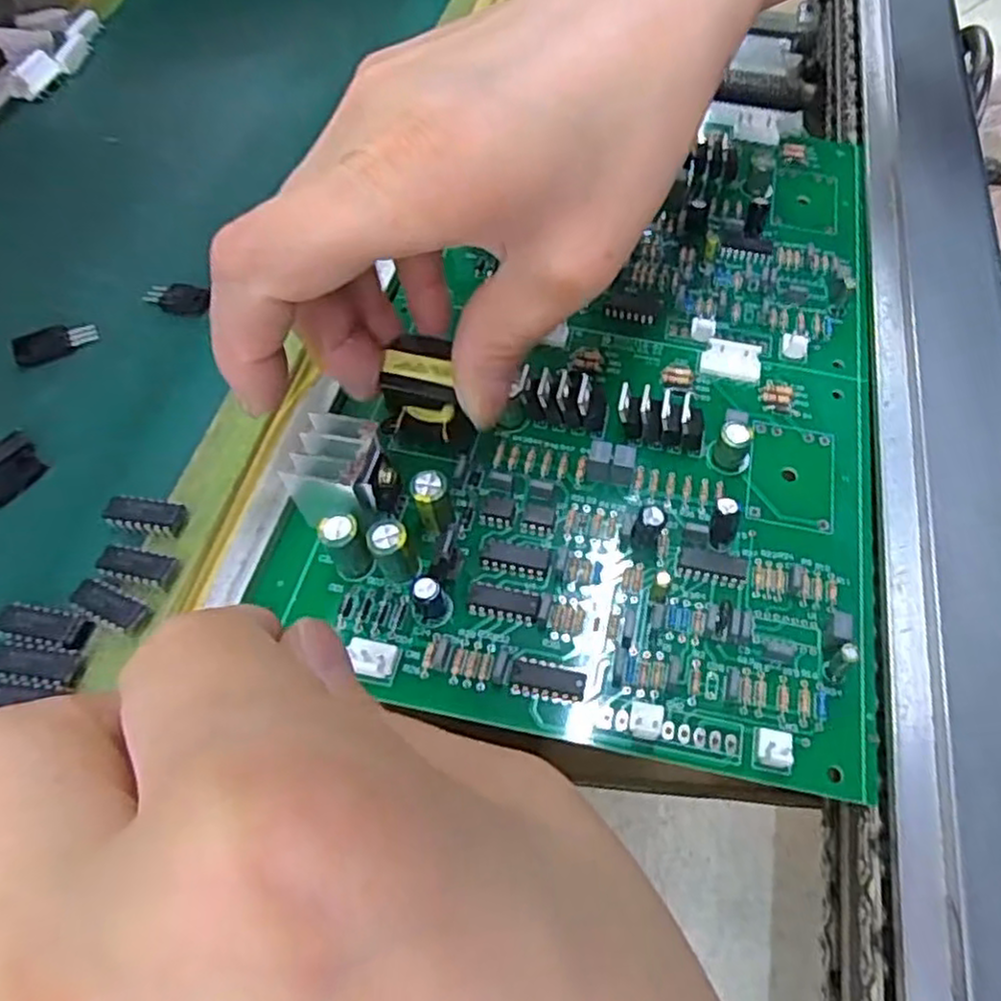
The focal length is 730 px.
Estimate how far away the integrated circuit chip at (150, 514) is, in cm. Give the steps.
Edges: (103, 510), (187, 521)
Actual size ~ 2.1 cm
Size in pixels = sqrt((187 - 103)**2 + (521 - 510)**2) = 85 px
Distance from the camera = focal length * actual size / size in pixels = 730 * 2.1 / 85 = 18.0 cm
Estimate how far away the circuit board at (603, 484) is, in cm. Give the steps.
Edges: (717, 132), (717, 775)
Actual size ~ 20.9 cm
Size in pixels = 775 - 132 = 643 px
Distance from the camera = focal length * actual size / size in pixels = 730 * 20.9 / 643 = 23.7 cm
